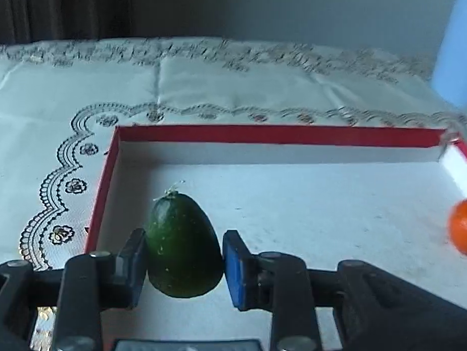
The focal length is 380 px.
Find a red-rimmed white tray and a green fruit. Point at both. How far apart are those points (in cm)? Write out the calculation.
Red-rimmed white tray: pixel (325, 196), depth: about 27.2 cm
Green fruit: pixel (185, 264), depth: about 13.0 cm
Gap in the image plane: about 10.5 cm
Depth gap = 27.2 - 13.0 = 14.2 cm
Total distance = sqrt(gap in the image plane^2 + depth gap^2) = sqrt(10.5^2 + 14.2^2) = 17.7 cm
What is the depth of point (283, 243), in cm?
23.3
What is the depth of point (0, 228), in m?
0.236
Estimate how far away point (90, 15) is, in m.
1.115
